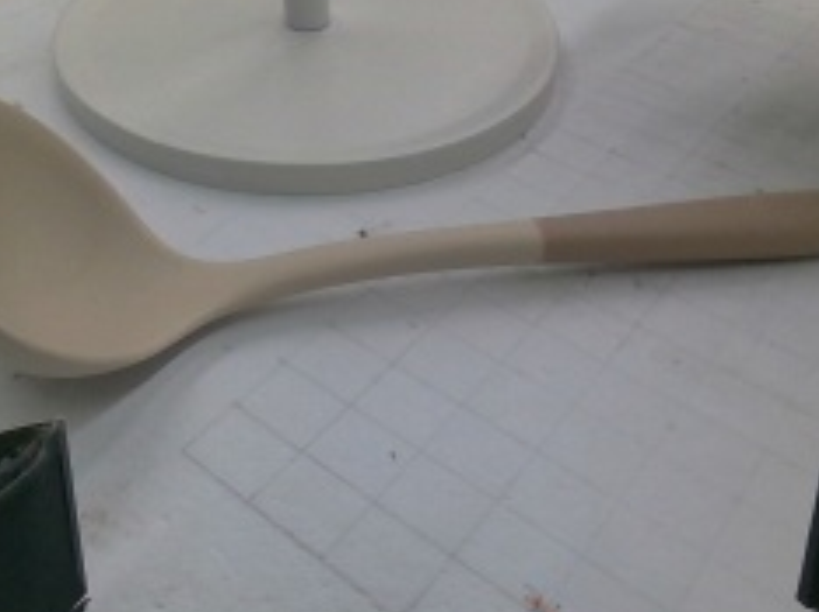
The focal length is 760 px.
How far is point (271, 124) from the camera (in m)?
0.271
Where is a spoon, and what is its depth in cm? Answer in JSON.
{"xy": [61, 288], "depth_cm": 20.6}
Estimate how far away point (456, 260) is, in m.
0.228
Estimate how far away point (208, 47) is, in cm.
30.4
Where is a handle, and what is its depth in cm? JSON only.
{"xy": [792, 225], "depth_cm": 23.9}
